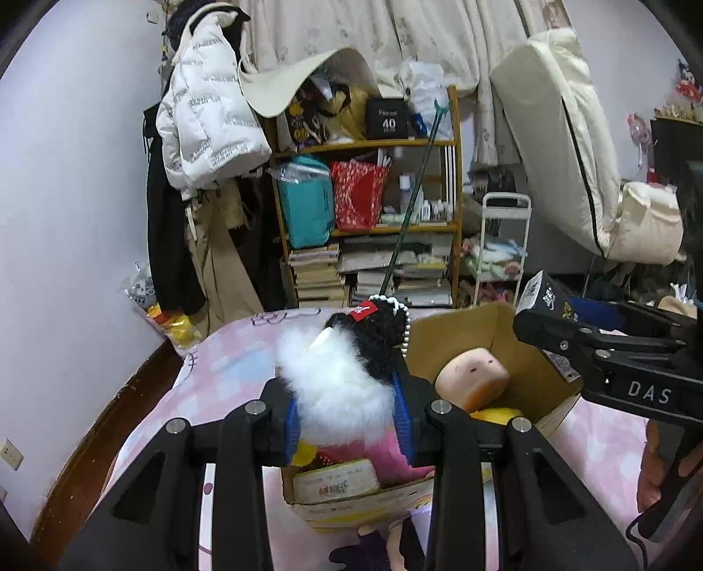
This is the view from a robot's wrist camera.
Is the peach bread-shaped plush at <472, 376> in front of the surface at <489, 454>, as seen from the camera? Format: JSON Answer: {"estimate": false}
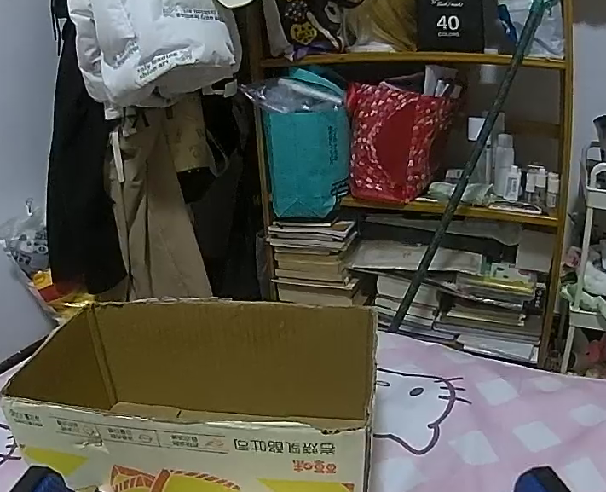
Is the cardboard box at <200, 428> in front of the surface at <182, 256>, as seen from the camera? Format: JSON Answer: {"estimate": true}
